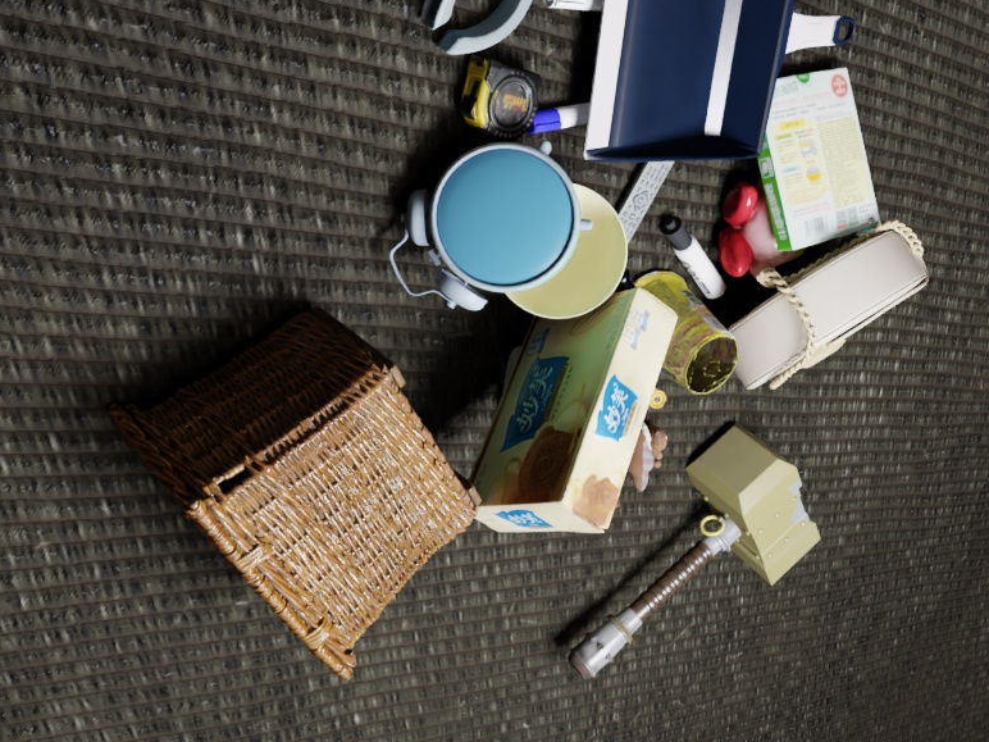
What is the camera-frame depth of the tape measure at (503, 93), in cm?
96.4
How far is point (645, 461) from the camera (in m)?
1.256
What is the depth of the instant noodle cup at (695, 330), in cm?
117.4
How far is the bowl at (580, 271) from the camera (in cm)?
104.4
